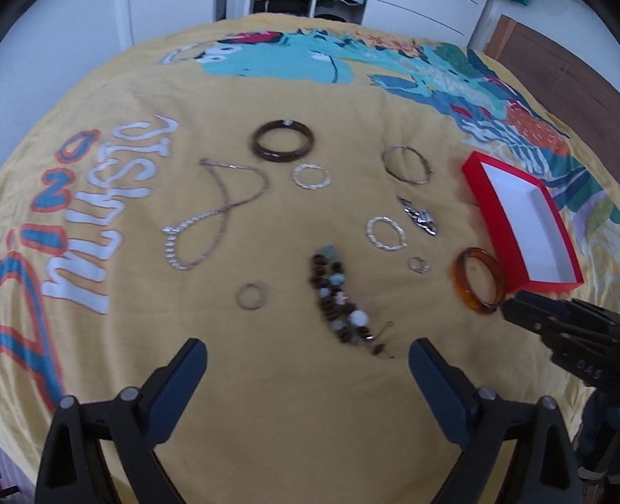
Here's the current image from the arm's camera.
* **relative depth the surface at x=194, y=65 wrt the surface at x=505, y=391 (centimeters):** 23.1
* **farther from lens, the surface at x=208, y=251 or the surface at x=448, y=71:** surface at x=448, y=71
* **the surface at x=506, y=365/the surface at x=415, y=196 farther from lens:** surface at x=415, y=196
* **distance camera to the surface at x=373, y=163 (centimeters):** 29.2
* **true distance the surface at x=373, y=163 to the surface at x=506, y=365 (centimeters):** 27.6
